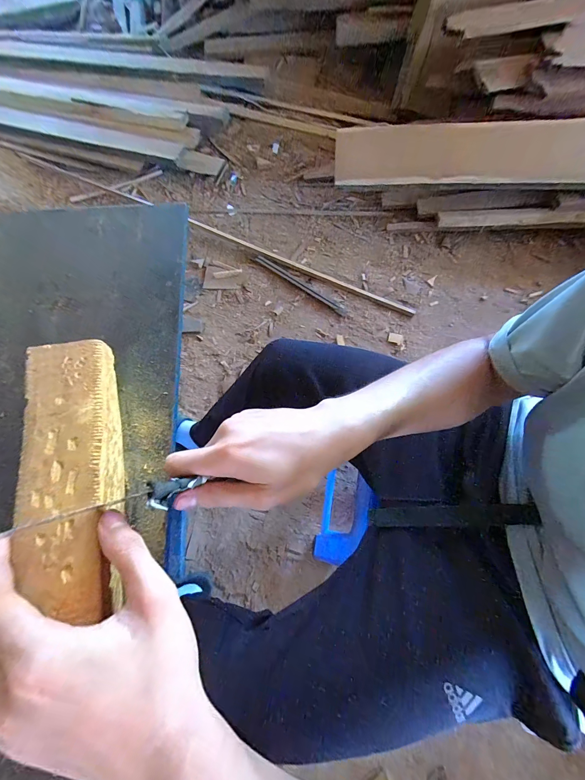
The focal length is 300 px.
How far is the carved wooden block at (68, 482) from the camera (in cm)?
21.9
